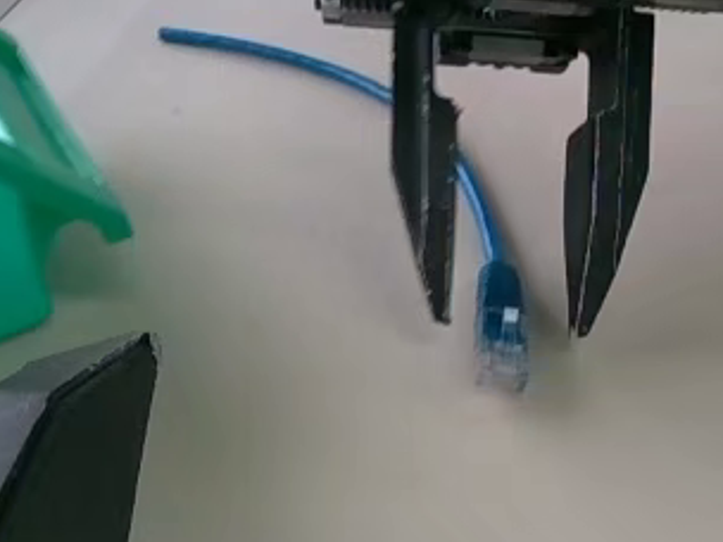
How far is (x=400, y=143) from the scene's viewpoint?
22.1 centimetres

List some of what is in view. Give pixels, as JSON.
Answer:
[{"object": "blue cable", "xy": [315, 67]}]

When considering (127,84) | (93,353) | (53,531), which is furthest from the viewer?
(127,84)

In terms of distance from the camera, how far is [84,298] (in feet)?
0.855

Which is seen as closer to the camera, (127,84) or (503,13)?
(503,13)

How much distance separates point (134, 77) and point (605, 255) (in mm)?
208

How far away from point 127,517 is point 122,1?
0.350 m

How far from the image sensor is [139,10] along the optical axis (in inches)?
15.56

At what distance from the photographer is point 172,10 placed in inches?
15.39

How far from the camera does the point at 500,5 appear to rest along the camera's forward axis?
202mm

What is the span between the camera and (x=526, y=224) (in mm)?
263

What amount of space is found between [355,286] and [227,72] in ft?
0.425

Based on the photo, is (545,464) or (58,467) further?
(545,464)

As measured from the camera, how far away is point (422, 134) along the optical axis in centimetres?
21.9

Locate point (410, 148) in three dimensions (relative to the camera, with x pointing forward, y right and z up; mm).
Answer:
(220, 12, 28)

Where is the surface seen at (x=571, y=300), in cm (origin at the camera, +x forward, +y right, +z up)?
(22.4, 5.1, -0.7)

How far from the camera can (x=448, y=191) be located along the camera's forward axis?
0.223 metres
